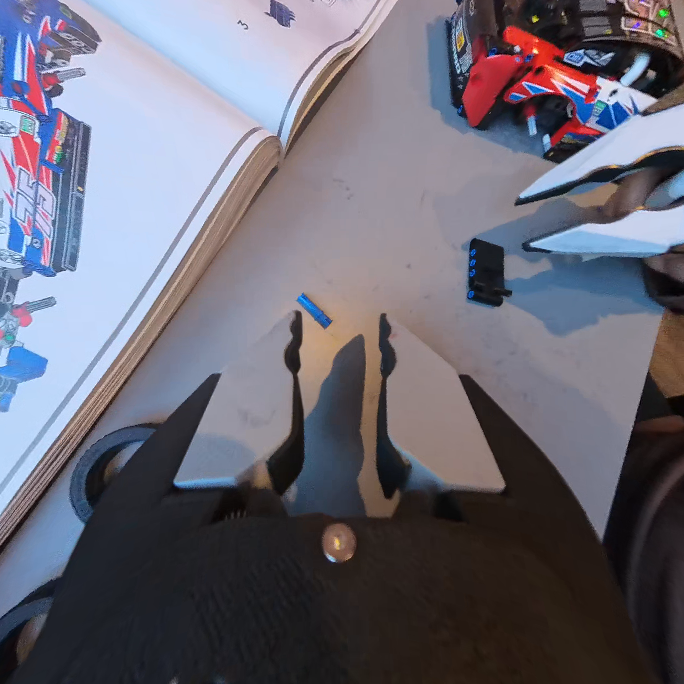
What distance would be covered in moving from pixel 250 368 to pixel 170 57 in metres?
0.179

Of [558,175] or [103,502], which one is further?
[558,175]

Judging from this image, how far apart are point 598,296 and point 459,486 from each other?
0.868 feet

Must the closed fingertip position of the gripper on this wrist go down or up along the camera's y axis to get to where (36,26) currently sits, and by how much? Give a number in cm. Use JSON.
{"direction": "up", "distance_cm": 11.7}

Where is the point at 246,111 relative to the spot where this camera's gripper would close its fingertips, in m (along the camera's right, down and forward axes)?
(-0.053, -0.114, 0.008)

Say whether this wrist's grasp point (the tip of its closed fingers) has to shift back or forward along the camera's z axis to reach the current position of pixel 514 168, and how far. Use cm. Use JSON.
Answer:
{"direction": "forward", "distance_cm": 8.8}

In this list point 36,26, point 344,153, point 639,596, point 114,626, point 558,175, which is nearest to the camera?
point 114,626

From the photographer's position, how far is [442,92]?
0.234 metres

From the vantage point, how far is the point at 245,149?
13.4cm

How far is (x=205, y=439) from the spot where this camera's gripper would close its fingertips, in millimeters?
96

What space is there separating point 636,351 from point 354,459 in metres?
0.255

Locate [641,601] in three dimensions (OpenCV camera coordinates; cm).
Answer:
(23.7, 20.6, 22.8)

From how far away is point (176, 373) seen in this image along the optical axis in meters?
0.144

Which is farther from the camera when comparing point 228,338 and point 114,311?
point 228,338

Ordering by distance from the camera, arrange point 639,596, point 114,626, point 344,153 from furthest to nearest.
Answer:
point 639,596
point 344,153
point 114,626

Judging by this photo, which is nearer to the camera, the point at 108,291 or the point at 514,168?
the point at 108,291

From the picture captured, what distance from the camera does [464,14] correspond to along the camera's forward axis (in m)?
0.220

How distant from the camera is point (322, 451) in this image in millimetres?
155

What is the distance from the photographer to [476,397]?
8.5 cm

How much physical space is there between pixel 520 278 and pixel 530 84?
13.5cm

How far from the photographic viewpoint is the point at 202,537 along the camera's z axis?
5.0cm

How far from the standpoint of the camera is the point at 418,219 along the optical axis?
0.667ft

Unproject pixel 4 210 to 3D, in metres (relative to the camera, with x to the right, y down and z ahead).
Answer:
(-0.139, -0.054, 0.118)

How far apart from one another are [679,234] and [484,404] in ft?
0.545

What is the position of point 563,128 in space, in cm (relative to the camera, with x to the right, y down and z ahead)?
(18.1, -17.5, 23.5)

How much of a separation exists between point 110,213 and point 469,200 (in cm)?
22.6

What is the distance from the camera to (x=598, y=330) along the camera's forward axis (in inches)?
9.03
